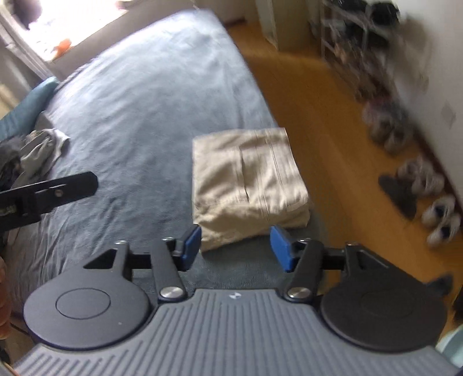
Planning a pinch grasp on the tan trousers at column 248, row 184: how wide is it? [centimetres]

roughly 21 centimetres

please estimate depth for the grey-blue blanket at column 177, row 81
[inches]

roughly 27 inches

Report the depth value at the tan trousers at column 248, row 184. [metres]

roughly 0.42 metres

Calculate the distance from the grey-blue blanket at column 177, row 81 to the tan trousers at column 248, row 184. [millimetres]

roughly 510 millimetres

